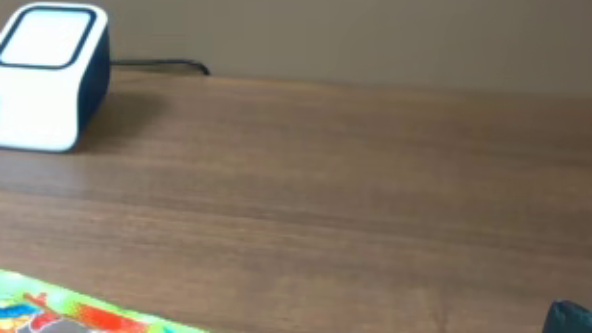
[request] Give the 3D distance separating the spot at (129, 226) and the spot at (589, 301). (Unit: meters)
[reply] About 0.283m apart.
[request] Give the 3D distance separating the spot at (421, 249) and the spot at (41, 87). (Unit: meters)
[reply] About 0.300m apart.
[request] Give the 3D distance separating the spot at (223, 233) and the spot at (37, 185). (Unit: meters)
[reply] About 0.149m apart.
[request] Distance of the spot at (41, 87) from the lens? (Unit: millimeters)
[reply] 461mm.
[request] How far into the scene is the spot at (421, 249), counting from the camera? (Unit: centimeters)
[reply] Roughly 41.3cm from the viewpoint.
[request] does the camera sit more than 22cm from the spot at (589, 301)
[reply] yes
